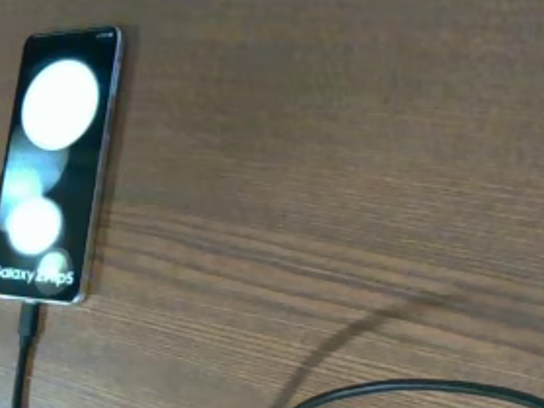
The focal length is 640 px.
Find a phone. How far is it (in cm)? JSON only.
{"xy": [71, 59], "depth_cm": 38.4}
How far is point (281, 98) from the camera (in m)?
0.336
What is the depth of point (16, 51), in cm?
41.5
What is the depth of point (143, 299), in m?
0.346
